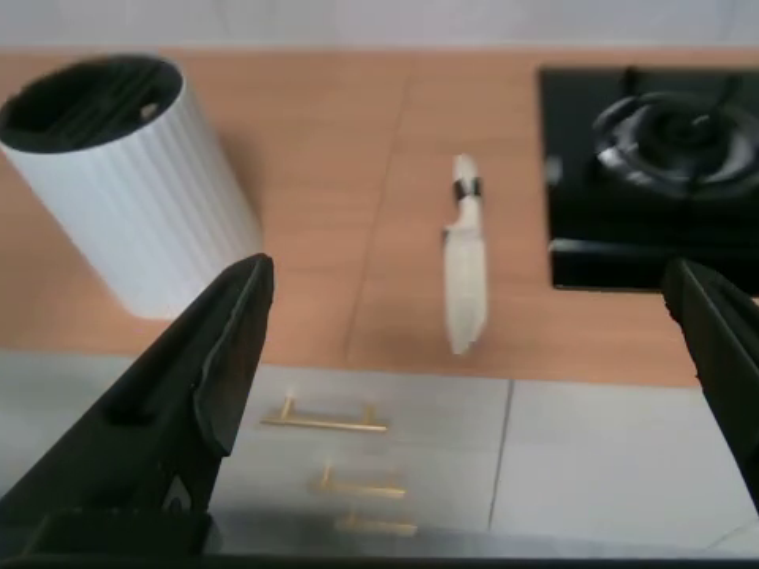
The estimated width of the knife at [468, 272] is 42 mm.
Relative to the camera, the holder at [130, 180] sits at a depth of 389 mm.
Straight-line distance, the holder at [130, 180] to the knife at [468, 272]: 290 mm.
